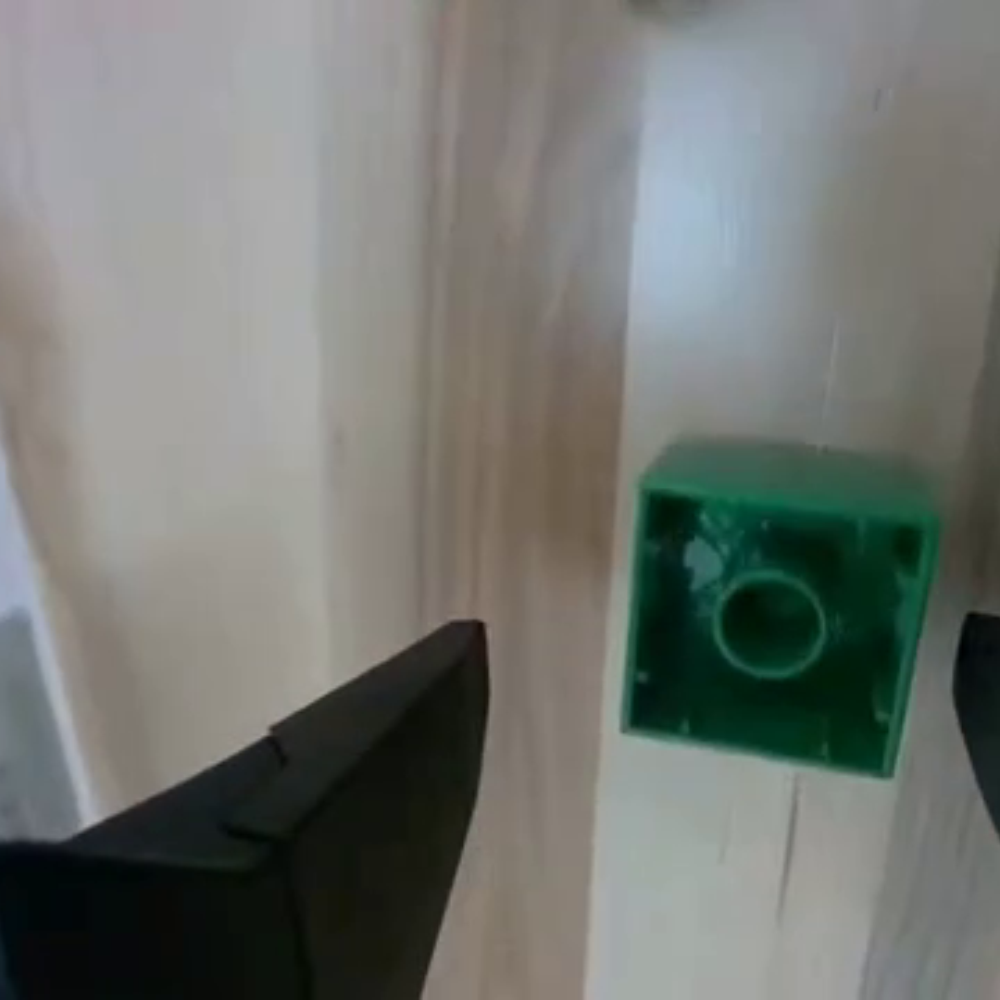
how much the gripper must go left-right, up-down and front-back for touching the small green block at x=776, y=604, in cm? No need to be exact.
Answer: 1 centimetre right; 1 centimetre up; 1 centimetre back
